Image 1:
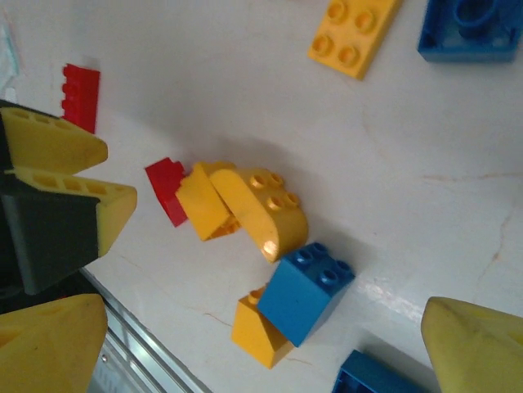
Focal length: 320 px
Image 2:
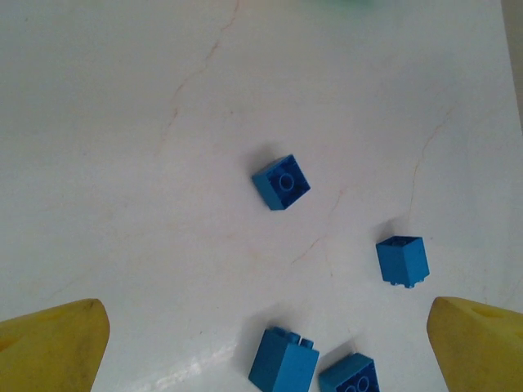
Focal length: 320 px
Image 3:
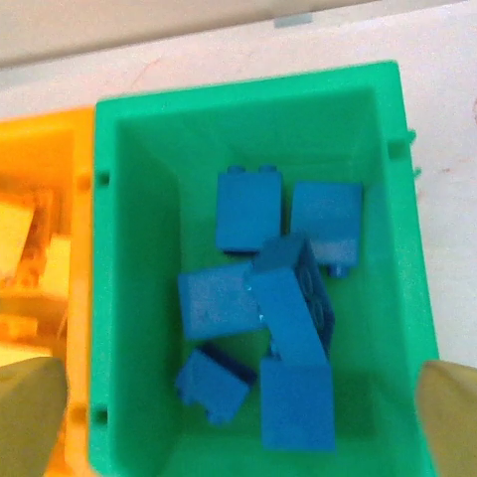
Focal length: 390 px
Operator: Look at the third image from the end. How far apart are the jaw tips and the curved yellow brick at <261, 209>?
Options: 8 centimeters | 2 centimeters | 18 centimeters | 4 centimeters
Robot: 8 centimeters
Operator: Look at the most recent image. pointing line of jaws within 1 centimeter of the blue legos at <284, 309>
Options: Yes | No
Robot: No
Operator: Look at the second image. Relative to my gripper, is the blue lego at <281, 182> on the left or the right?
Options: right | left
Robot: right
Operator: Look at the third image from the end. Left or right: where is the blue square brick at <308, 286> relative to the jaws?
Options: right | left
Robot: right
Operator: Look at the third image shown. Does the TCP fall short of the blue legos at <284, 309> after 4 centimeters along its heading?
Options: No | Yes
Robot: Yes
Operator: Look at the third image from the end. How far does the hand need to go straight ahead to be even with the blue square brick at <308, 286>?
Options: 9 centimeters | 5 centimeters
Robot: 5 centimeters
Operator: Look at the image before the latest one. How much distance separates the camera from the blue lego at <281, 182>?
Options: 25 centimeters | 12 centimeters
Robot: 25 centimeters
